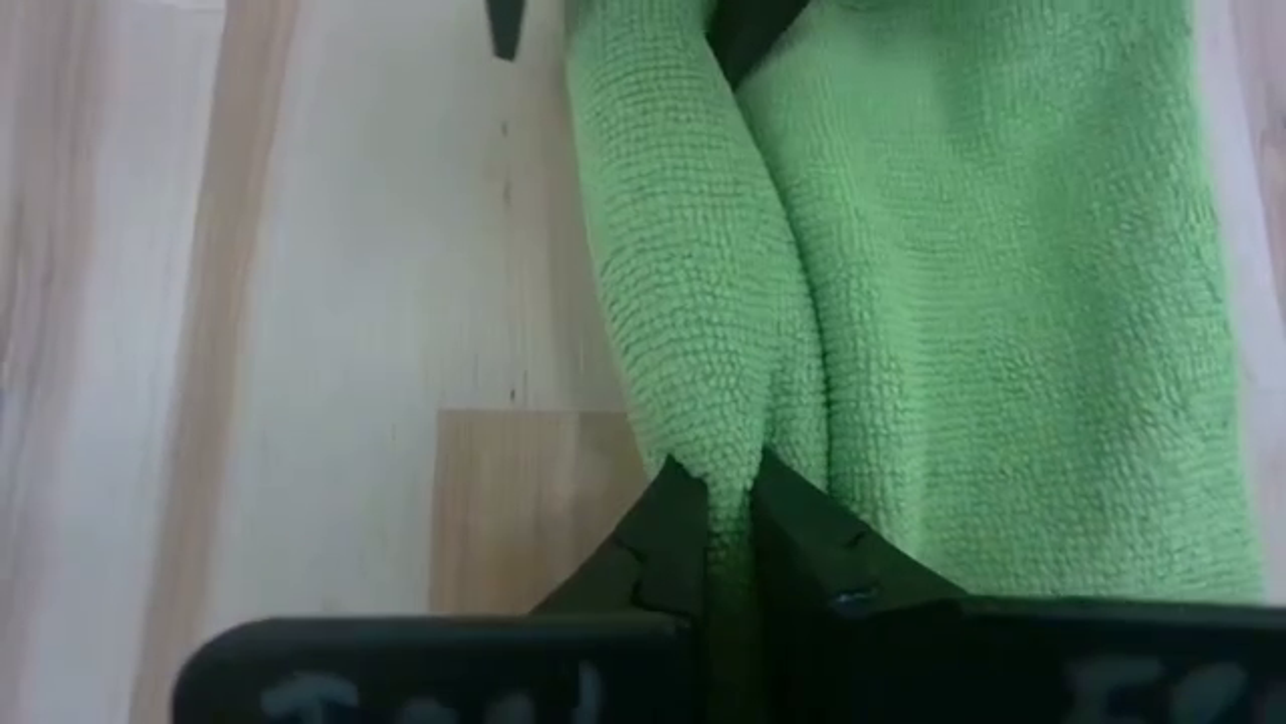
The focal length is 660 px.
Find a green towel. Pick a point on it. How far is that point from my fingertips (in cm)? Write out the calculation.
Where the fingertips would meet: pixel (709, 476), depth ≈ 10.9 cm
Green towel: pixel (905, 240), depth ≈ 11.6 cm
Ahead = object depth - fingertip depth = 11.6 - 10.9 = 0.7 cm
Right of the fingertips ≈ 3.6 cm
Down from the fingertips ≈ -4.1 cm
Total distance = √(ahead² + right² + down²) = √(0.7² + 3.6² + (-4.1)²) = 5.5 cm
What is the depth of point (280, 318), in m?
0.106
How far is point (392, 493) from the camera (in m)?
0.104
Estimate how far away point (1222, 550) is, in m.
0.106
